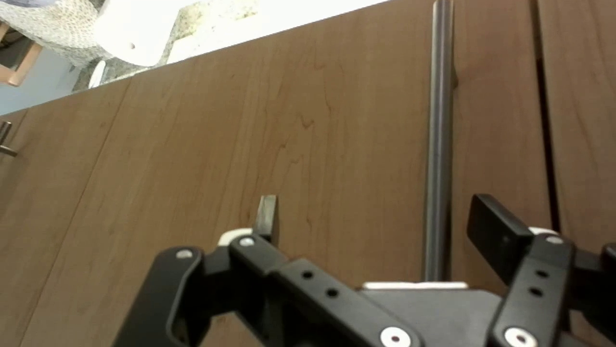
| measured depth of the spot at [555, 120] | 17 cm. |
| depth to the spot at [568, 45] | 19 cm. |
| the spot at [121, 86] range from camera | 44 cm. |
| more distant of the spot at [26, 21] / the spot at [562, 34] | The spot at [26, 21]. |
| d(the spot at [529, 20], the spot at [26, 21]) | 143 cm. |
| which nearer the spot at [545, 301] vs the spot at [529, 20] | The spot at [545, 301]. |
| distance from the spot at [555, 120] to the spot at [568, 45] | 5 cm. |
